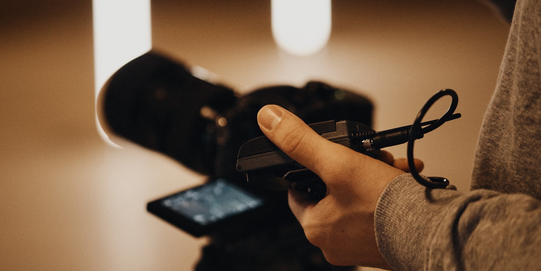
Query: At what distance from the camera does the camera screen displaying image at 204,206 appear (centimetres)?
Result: About 42.7 centimeters from the camera.
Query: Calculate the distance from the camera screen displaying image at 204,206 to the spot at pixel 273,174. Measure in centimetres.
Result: Around 14.5 centimeters.
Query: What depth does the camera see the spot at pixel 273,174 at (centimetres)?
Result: Depth: 29.6 centimeters.
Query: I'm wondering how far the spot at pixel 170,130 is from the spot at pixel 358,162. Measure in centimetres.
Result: About 23.2 centimeters, straight-line.
